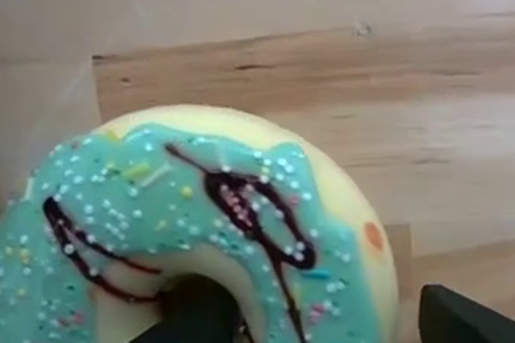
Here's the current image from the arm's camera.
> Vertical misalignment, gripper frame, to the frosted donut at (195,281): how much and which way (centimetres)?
Up 1.4 cm.
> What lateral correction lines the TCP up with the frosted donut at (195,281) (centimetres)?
Left 2.5 cm.
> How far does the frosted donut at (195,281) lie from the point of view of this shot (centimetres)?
Approx. 8.9 cm.
